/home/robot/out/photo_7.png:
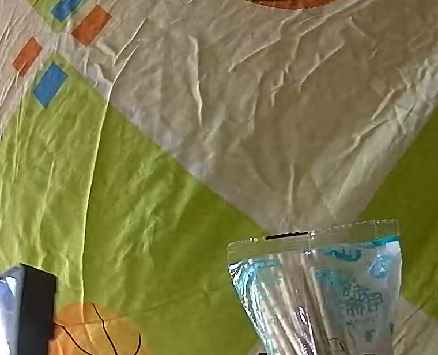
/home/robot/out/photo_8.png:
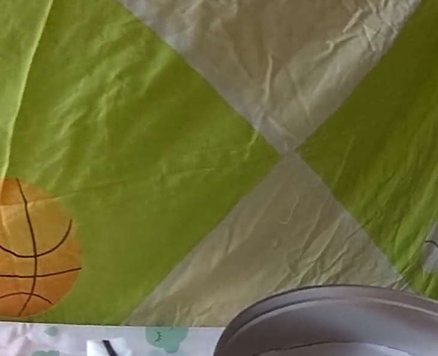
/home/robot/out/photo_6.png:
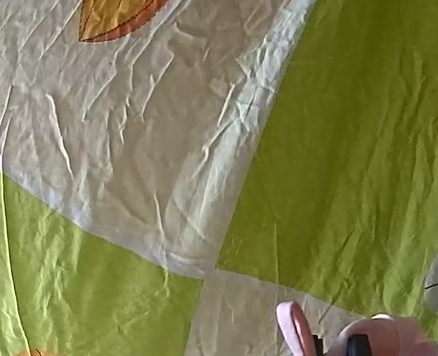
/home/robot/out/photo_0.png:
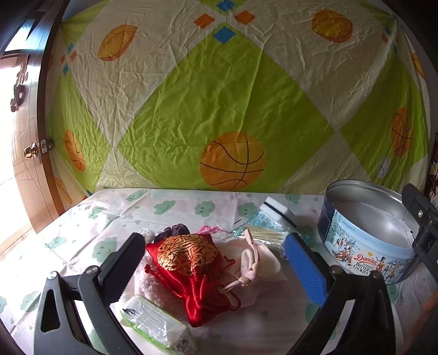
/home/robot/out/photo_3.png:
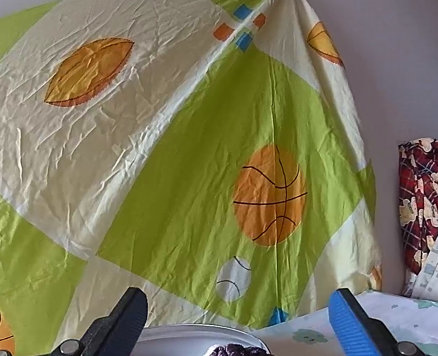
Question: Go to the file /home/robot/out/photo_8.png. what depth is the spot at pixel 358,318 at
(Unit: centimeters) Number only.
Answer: 31.2

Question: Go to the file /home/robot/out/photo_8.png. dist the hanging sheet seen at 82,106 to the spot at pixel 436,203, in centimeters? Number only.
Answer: 36.8

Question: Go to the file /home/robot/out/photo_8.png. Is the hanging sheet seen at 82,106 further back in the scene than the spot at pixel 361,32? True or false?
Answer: false

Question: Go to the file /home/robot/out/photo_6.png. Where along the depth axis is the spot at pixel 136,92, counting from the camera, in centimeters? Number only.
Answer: 34.7

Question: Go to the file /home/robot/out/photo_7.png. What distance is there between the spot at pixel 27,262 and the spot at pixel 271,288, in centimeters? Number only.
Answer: 31.9

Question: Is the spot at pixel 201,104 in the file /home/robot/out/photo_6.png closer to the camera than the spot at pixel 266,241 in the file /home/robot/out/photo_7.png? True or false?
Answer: false

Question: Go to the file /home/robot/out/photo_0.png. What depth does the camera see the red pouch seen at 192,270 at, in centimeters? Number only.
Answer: 13.9

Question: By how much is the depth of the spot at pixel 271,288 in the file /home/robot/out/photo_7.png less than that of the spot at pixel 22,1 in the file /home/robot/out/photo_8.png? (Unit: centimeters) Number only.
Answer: 12.5

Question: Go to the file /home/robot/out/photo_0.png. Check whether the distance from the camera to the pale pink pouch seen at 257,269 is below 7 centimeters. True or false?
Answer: false

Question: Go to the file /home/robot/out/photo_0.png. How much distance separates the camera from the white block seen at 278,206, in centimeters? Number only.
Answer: 25.4

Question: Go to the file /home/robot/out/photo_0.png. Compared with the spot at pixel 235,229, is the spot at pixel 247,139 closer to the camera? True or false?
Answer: false

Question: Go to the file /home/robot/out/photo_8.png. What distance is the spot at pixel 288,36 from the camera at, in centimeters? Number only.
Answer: 29.8

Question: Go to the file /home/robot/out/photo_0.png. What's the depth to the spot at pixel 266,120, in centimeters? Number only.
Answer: 30.9

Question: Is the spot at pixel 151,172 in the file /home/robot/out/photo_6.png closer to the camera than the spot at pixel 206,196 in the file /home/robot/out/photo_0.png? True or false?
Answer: true

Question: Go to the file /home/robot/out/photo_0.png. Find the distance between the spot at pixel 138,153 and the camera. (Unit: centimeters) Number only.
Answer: 39.0

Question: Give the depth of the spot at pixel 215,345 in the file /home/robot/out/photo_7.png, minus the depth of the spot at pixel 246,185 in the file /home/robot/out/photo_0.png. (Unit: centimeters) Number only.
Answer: -8.8

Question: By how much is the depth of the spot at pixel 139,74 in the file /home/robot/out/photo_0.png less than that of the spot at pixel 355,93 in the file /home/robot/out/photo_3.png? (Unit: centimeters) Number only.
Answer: 24.5

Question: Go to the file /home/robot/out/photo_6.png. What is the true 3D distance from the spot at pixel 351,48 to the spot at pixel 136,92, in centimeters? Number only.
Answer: 18.7

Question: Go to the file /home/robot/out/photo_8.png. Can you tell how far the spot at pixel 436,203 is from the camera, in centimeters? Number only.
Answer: 36.7

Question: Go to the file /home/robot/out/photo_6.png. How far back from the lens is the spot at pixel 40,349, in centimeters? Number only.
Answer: 39.0

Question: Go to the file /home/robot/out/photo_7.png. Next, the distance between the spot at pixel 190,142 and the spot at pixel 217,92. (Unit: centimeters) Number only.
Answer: 4.9

